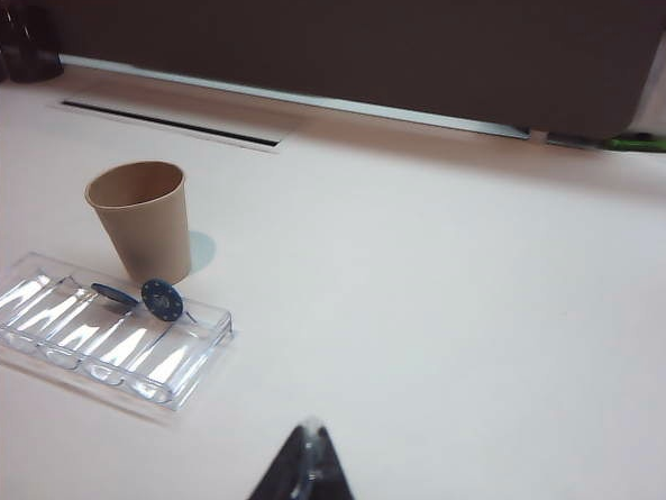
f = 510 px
To turn away from the tan paper cup, should the wrist camera pan right or left?
(A) right
(B) left
=> A
Swiping the tan paper cup toward the gripper: right or left, from the camera's view?
(A) right
(B) left
=> A
